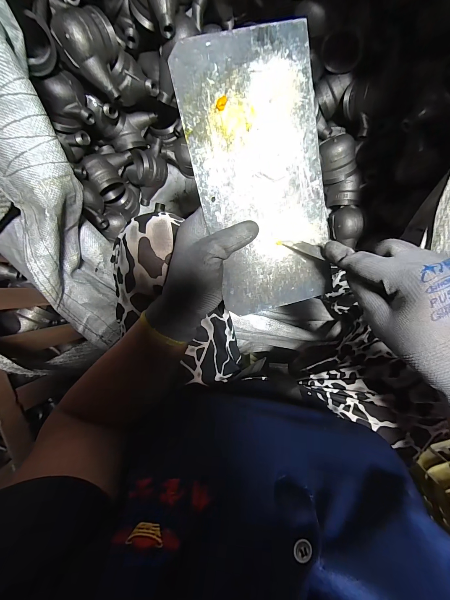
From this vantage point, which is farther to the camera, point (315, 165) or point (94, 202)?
point (94, 202)

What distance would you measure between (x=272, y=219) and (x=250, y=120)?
0.282ft

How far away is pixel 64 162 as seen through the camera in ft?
1.004

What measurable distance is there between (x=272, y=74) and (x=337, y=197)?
0.458m

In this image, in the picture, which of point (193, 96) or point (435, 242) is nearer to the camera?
point (193, 96)

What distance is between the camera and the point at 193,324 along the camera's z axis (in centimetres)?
26.5

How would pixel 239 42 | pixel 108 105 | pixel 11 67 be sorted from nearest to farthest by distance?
pixel 239 42, pixel 11 67, pixel 108 105

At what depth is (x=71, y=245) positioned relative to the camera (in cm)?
37.8

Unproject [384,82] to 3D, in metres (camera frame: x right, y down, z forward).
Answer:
(0.311, -0.425, 0.506)

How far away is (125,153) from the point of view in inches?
24.60

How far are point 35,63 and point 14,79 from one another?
0.883 ft

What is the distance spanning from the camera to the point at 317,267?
0.273 m

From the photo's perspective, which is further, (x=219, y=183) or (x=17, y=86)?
(x=17, y=86)

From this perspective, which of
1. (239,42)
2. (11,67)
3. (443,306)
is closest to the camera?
(443,306)

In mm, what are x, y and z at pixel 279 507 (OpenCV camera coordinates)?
(36, 135, 169)

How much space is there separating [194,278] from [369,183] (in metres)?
0.551

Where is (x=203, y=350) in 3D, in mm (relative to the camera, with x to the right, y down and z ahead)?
(-27, 64, 329)

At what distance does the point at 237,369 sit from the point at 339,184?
1.597 ft

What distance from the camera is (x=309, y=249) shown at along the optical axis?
9.89 inches

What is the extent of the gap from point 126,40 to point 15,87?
1.140 ft

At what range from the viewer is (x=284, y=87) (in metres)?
0.222

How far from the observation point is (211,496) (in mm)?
172

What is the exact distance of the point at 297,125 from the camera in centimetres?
23.3
